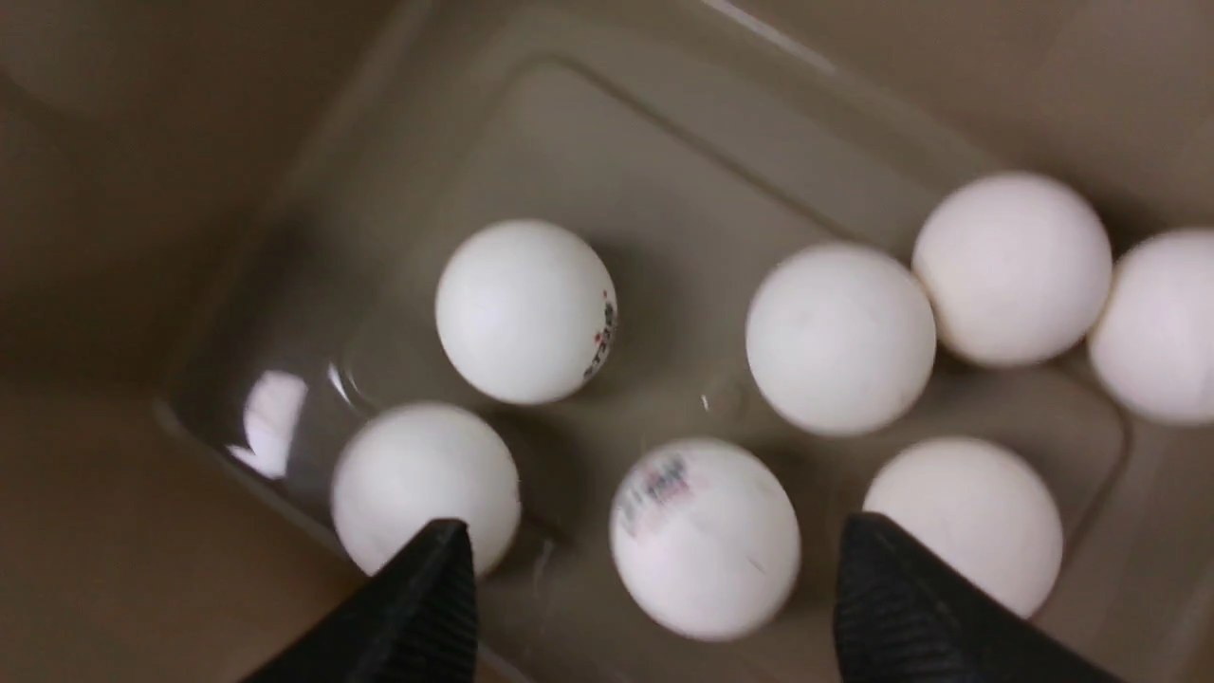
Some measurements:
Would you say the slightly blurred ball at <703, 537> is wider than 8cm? No
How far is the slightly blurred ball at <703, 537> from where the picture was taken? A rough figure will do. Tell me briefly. Approximately 17cm.
